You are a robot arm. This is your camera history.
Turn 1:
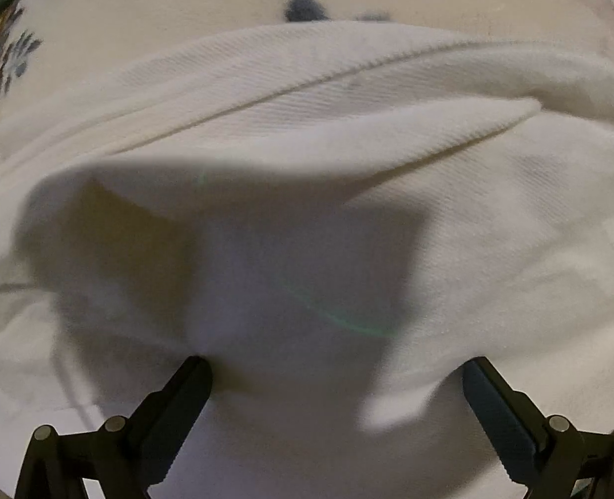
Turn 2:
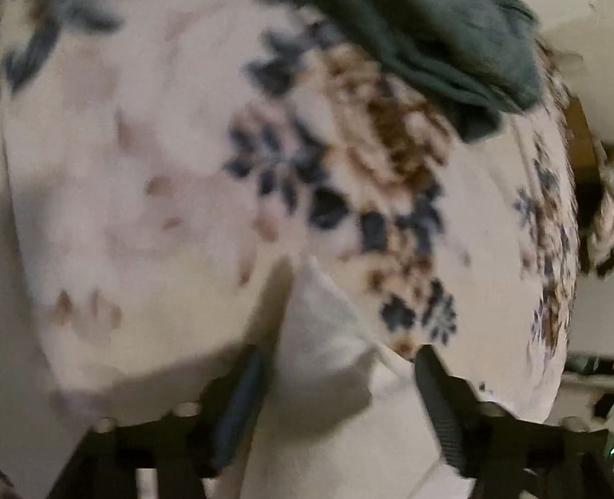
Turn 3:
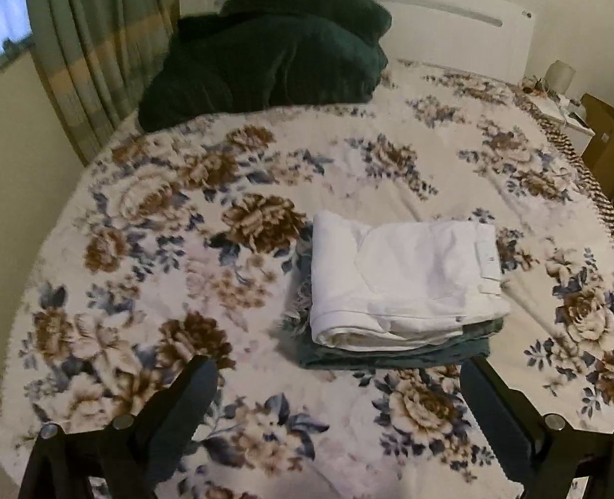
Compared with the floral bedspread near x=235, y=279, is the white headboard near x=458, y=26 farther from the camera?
Yep

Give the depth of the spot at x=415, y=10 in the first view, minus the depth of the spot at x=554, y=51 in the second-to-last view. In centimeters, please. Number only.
-91.5

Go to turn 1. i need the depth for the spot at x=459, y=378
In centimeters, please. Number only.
10.2

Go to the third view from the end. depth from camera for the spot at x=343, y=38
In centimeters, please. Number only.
7.5

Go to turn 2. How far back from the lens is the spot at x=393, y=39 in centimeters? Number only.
19.0

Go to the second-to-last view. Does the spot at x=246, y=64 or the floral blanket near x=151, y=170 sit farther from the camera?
spot at x=246, y=64

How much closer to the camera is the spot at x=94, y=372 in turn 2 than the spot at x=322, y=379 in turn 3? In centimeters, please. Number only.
32.5

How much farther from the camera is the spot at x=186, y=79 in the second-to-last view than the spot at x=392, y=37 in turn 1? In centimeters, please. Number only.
5.7

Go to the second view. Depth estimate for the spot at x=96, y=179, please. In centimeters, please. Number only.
10.6

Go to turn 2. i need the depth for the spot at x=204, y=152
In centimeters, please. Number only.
13.1

